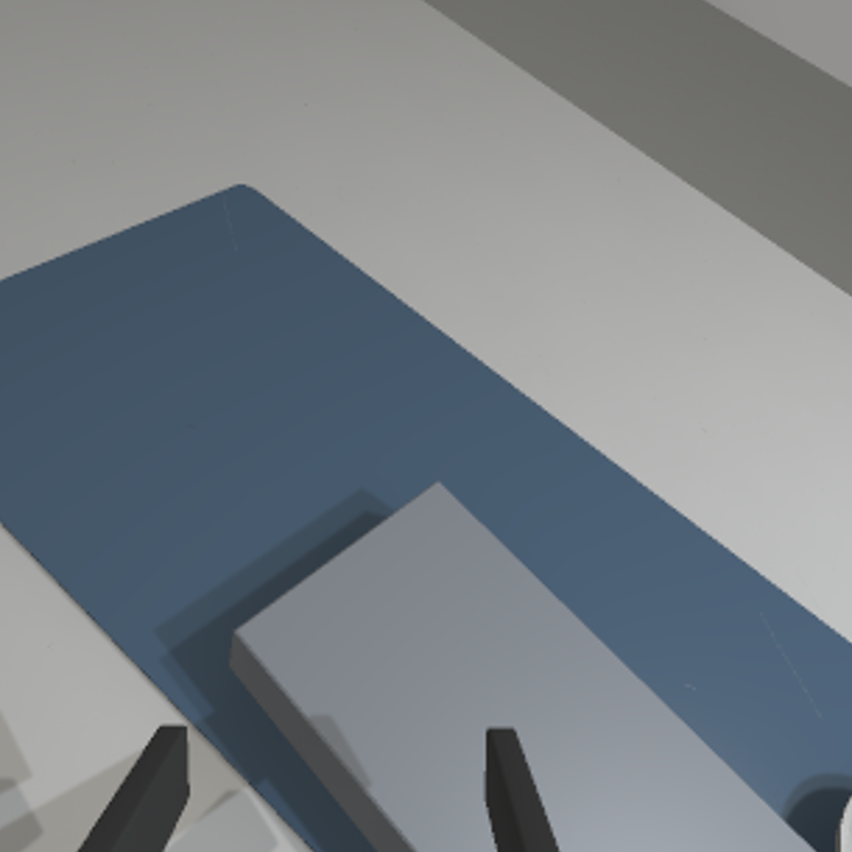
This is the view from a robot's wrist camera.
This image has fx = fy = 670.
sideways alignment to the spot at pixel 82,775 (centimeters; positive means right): -8.8
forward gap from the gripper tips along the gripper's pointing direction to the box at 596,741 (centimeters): 5.3
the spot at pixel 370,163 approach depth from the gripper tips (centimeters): 33.2
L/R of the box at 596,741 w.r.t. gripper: right
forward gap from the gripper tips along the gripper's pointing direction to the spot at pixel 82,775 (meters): 0.047
